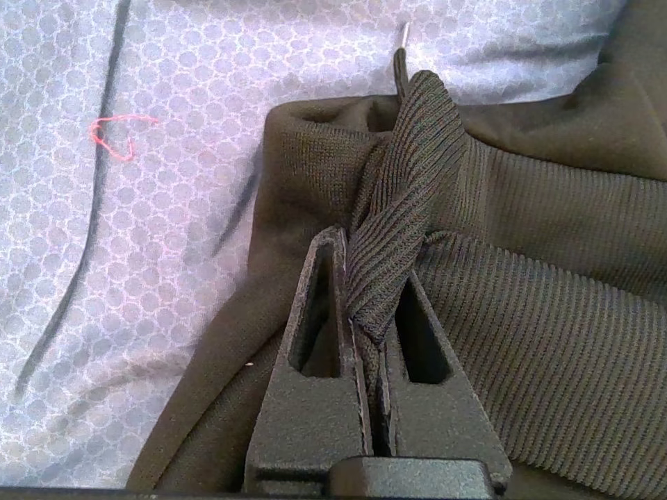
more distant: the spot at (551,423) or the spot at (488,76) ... the spot at (488,76)
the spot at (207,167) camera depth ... 8 inches
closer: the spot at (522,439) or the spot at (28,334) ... the spot at (522,439)
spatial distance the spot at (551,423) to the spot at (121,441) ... 6 inches
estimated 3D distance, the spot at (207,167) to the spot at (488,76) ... 6 inches
